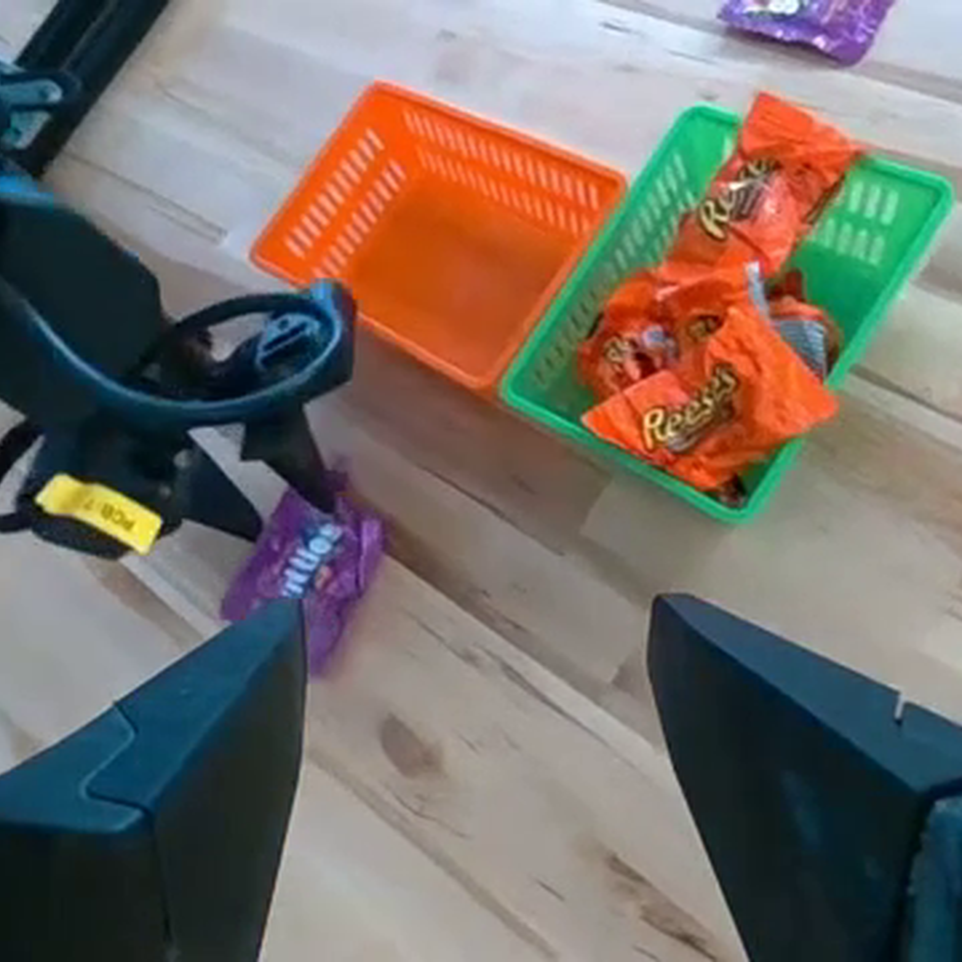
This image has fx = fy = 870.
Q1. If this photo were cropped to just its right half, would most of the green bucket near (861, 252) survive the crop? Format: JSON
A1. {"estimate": "yes"}

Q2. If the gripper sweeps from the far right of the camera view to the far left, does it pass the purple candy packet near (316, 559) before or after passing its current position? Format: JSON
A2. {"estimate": "after"}

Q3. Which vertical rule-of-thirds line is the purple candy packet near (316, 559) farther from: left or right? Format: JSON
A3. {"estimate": "right"}

